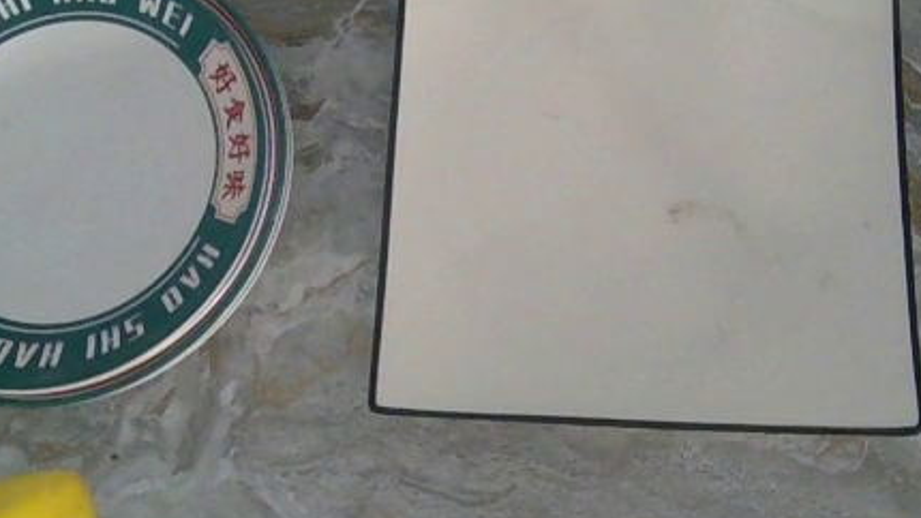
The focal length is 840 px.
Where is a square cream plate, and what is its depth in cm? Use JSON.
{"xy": [650, 212], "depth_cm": 36.2}
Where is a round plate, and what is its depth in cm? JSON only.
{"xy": [65, 170], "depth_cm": 35.5}
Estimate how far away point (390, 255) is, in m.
0.363
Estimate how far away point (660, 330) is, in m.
0.353
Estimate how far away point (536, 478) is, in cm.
34.3
